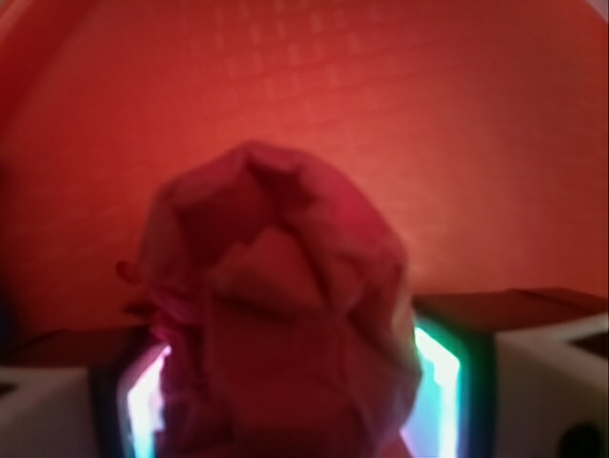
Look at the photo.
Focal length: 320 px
Quick one: depth of point (58, 49)?
=> approx. 8.1 cm
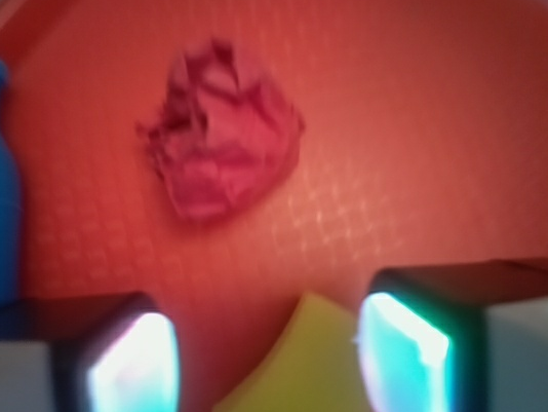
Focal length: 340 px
Quick one: depth of point (264, 351)?
=> approx. 11.0 cm
